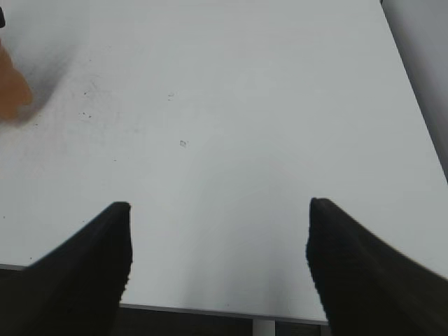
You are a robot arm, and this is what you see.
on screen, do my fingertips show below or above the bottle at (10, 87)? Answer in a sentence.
In the frame, the fingertips are below the bottle at (10, 87).
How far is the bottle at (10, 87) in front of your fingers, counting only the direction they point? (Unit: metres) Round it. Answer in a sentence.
Counting only the direction the gripper points, the bottle at (10, 87) is ahead of the jaw tips by 0.28 m.
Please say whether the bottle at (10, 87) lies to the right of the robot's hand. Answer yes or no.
no
